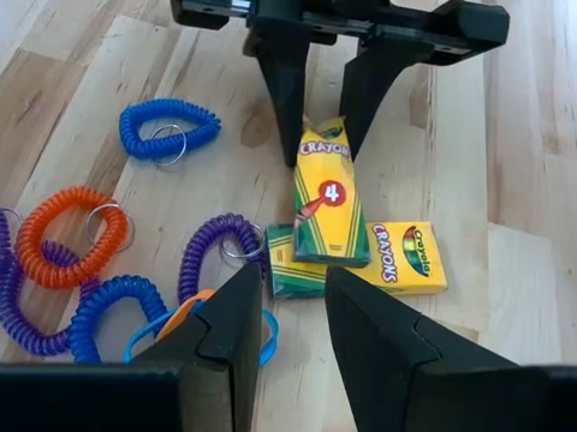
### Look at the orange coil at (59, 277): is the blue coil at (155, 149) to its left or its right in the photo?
right

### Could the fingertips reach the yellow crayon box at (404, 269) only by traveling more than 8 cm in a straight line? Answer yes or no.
yes

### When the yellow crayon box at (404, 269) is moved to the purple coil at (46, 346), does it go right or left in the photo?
left

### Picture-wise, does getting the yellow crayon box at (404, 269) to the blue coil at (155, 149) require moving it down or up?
up

